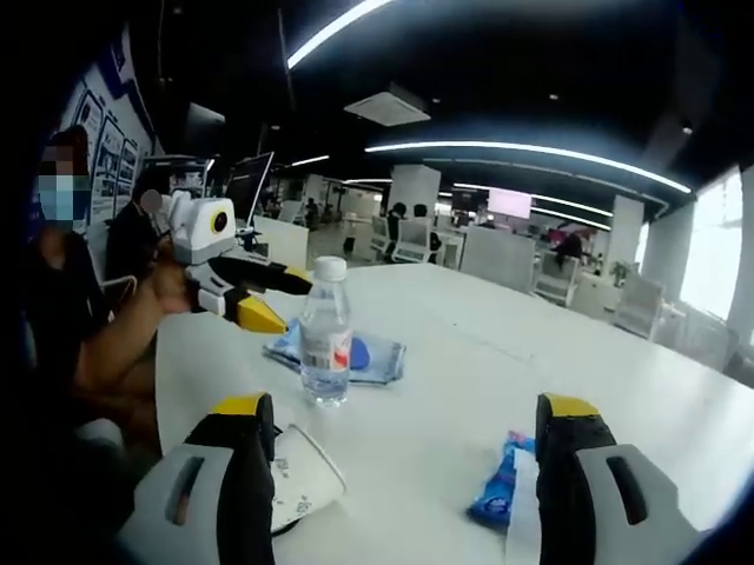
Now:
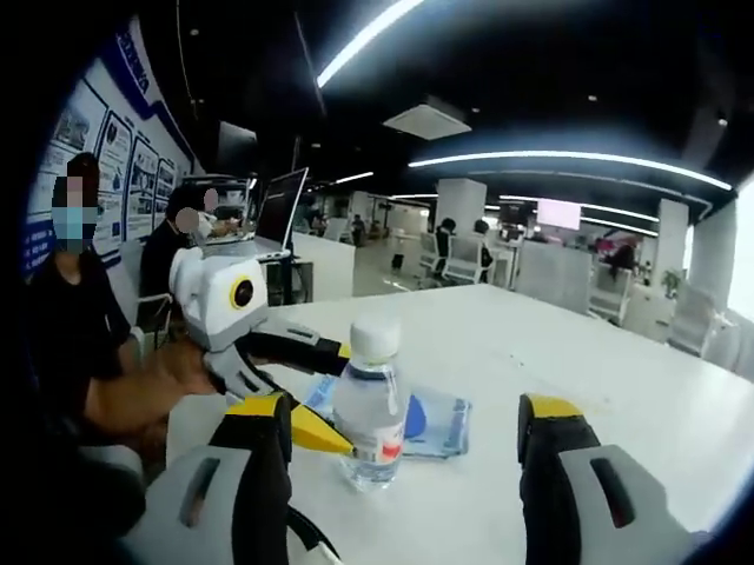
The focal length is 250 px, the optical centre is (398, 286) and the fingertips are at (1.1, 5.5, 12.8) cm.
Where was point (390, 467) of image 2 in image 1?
[341, 378]
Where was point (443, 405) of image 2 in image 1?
[384, 346]
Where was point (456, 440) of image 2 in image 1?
[393, 370]
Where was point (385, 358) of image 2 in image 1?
[334, 281]
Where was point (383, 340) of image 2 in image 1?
[332, 267]
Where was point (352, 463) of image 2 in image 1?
[311, 371]
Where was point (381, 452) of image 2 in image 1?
[333, 358]
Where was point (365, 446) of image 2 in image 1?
[320, 352]
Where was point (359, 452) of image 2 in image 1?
[317, 359]
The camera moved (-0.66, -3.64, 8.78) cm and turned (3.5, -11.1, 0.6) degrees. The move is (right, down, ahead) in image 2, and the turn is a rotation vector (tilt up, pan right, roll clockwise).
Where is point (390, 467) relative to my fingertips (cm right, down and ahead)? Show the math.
In image 1: (341, 378)
Lens distortion: too large to triangulate
Estimated depth: about 16.8 cm
Right of the camera: about -0.7 cm
Down from the camera: about 15.1 cm
Offset = (right, down, depth) - fingertips = (-0.7, 15.1, 16.8) - (1.1, 5.5, 12.8) = (-1.8, 9.6, 4.0) cm
Between the fingers? no
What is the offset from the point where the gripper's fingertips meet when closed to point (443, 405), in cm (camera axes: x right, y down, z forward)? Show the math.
In image 1: (384, 346)
Lens distortion: too large to triangulate
Estimated depth: about 30.7 cm
Right of the camera: about 6.1 cm
Down from the camera: about 16.0 cm
Offset = (right, down, depth) - fingertips = (6.1, 16.0, 30.7) - (1.1, 5.5, 12.8) = (5.0, 10.5, 17.9) cm
Between the fingers? no
